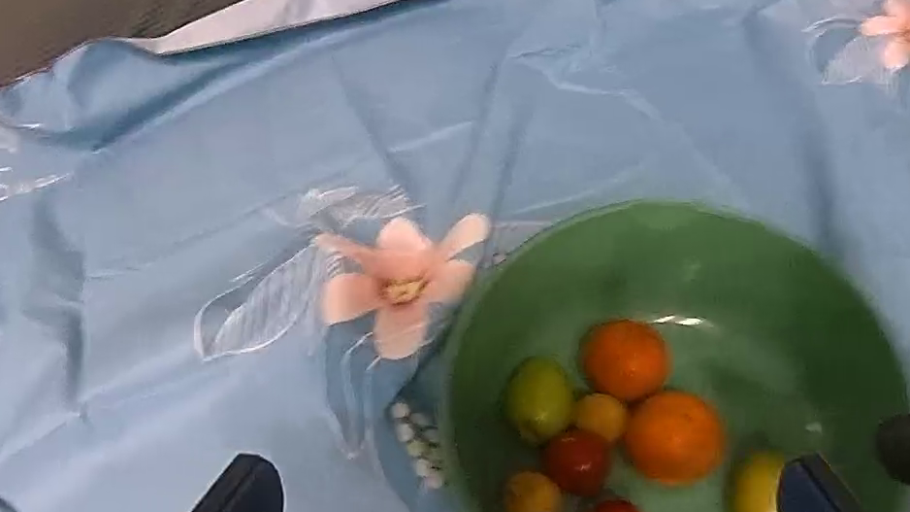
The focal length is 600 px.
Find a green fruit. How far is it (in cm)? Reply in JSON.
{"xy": [537, 399], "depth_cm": 27.7}
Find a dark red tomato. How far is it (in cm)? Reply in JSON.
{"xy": [575, 456], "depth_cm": 26.1}
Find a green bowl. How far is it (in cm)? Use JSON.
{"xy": [769, 333], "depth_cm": 30.5}
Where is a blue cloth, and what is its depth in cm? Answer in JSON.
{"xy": [117, 255], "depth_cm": 34.3}
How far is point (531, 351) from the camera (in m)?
0.295
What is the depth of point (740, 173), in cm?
41.2
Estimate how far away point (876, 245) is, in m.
0.384
